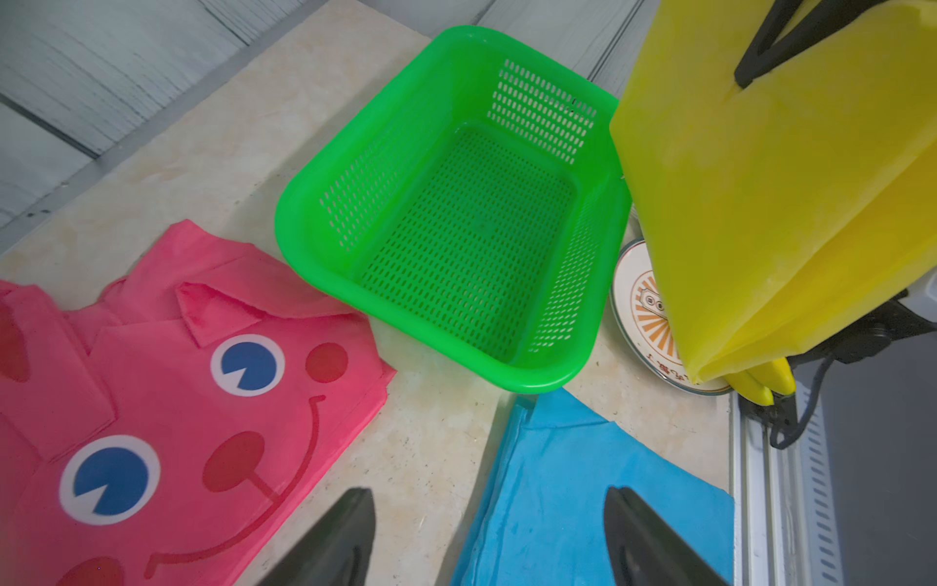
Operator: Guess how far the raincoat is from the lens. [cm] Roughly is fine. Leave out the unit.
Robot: 18
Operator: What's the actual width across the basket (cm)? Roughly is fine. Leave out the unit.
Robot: 26
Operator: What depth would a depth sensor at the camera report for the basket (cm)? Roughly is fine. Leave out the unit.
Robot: 31
